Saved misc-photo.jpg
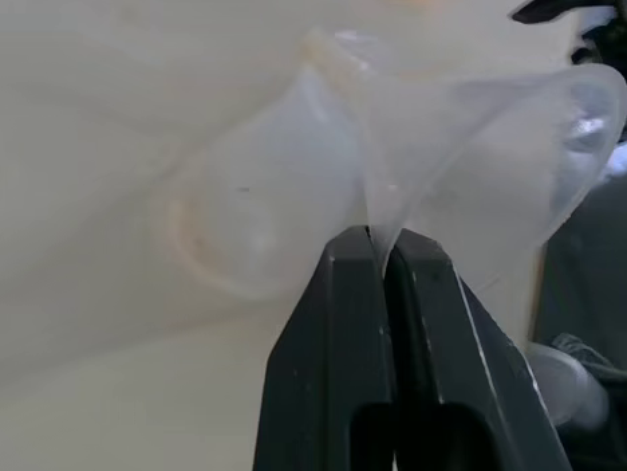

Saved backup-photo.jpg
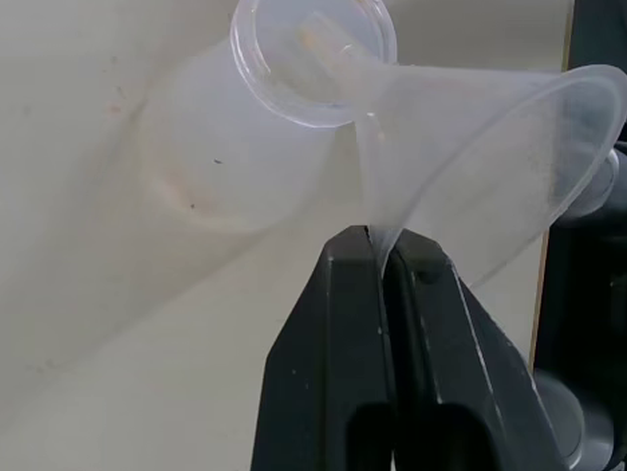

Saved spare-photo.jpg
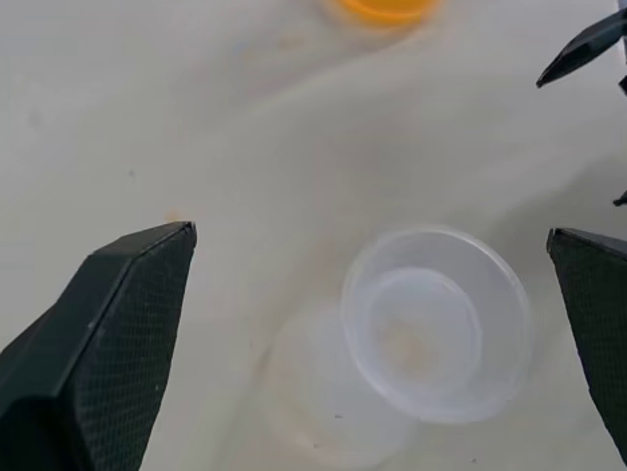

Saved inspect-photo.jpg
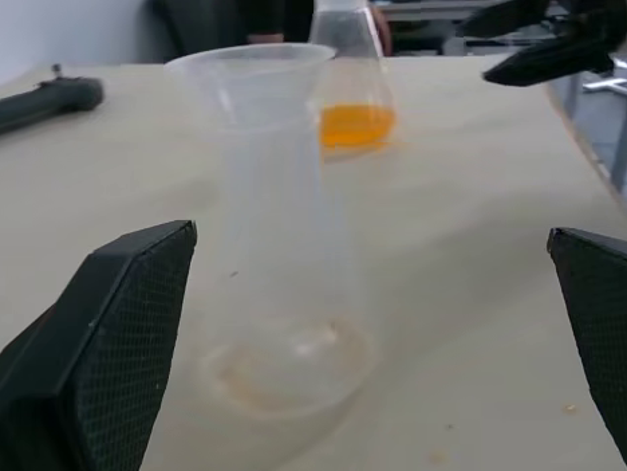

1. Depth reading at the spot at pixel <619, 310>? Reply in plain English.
Close to 79 millimetres.
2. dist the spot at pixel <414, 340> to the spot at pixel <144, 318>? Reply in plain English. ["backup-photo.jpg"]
Around 197 millimetres.
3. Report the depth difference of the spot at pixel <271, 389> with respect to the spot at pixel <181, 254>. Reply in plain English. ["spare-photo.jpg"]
The spot at pixel <271, 389> sits 192 millimetres further back.
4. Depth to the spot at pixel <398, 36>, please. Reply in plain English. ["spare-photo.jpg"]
I'd estimate 384 millimetres.
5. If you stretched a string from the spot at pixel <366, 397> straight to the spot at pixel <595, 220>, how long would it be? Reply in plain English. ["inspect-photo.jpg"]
roughly 223 millimetres
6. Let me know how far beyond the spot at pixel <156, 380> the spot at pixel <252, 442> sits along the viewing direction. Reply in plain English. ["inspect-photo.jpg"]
I'd say 145 millimetres.
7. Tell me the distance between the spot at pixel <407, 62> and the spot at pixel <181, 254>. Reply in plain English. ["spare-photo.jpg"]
approx 321 millimetres
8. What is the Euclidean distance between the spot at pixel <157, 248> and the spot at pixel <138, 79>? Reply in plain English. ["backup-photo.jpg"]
Roughly 80 millimetres.
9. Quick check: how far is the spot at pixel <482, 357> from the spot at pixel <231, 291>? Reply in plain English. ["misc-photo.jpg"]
About 205 millimetres, straight-line.
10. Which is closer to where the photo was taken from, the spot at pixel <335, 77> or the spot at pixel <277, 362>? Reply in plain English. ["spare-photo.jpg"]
The spot at pixel <277, 362> is closer to the camera.
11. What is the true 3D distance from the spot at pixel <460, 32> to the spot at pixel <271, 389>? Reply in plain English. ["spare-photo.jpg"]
Somewhere around 289 millimetres.
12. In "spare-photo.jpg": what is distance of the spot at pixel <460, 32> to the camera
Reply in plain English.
Depth: 389 millimetres.
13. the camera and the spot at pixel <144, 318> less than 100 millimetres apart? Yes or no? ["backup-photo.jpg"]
No
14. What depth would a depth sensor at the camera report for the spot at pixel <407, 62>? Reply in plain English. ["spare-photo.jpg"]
Approximately 376 millimetres.
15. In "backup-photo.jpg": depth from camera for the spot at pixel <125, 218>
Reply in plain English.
Somewhere near 242 millimetres.
